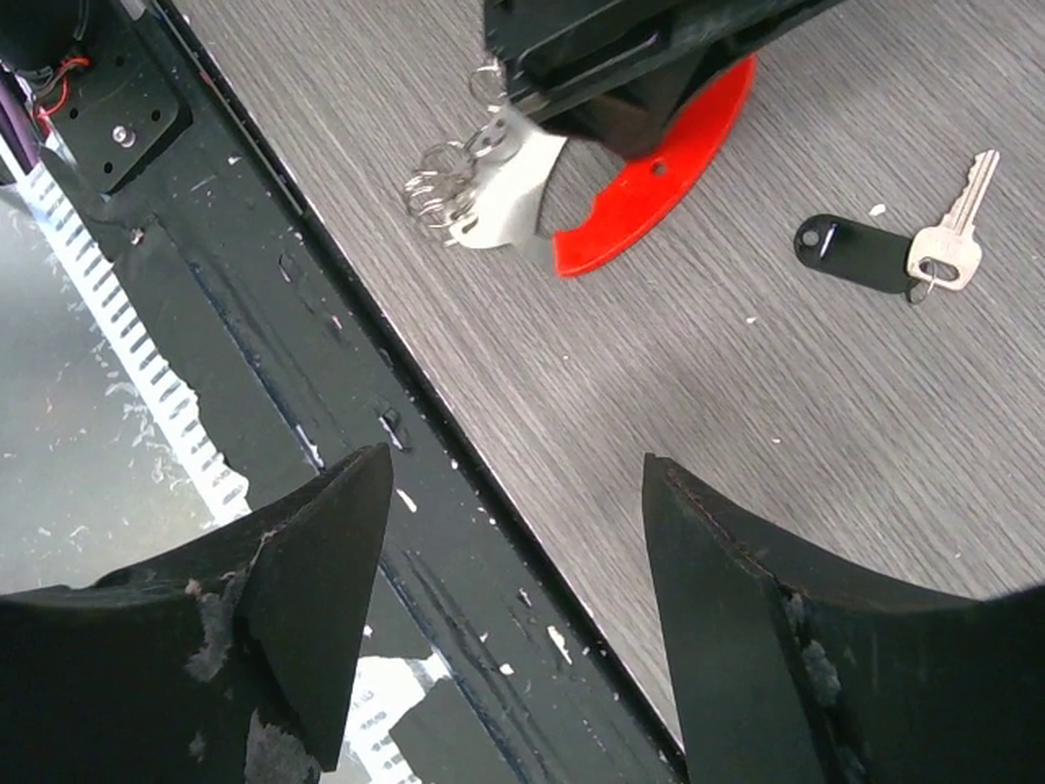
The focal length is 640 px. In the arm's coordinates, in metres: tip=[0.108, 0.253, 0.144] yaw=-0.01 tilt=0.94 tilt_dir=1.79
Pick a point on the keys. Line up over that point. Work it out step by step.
Keys: at (947, 234)
Where the gripper would land: (610, 444)
Error right in the image ~ 0.127 m
Error up in the image ~ 0.080 m
Image right, in the arm's axes = (cos(yaw), sin(yaw)) = (cos(-0.01), sin(-0.01)) = (1.000, -0.010)
Image up, in the arm's axes = (-sin(yaw), cos(yaw)) = (0.010, 1.000)
Move = error right * image right + error up * image up = 0.127 * (1.000, -0.010) + 0.080 * (0.010, 1.000) = (0.128, 0.079) m
New position = tip + move = (0.108, 0.253) + (0.128, 0.079) = (0.236, 0.332) m
Distance to move = sqrt(0.128**2 + 0.079**2) = 0.150 m
Already lined up (within 0.02 m)? 0.150 >= 0.02, so no
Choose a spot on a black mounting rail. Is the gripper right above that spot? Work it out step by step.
Black mounting rail: at (329, 410)
Where the gripper would land: (610, 444)
Error right in the image ~ -0.136 m
Error up in the image ~ 0.014 m
Image right, in the arm's axes = (cos(yaw), sin(yaw)) = (cos(-0.01), sin(-0.01)) = (1.000, -0.010)
Image up, in the arm's axes = (-sin(yaw), cos(yaw)) = (0.010, 1.000)
Move = error right * image right + error up * image up = -0.136 * (1.000, -0.010) + 0.014 * (0.010, 1.000) = (-0.136, 0.015) m
New position = tip + move = (0.108, 0.253) + (-0.136, 0.015) = (-0.028, 0.268) m
Distance to move = sqrt((-0.136)**2 + 0.015**2) = 0.137 m
Lined up (within 0.02 m)? 0.137 >= 0.02, so no
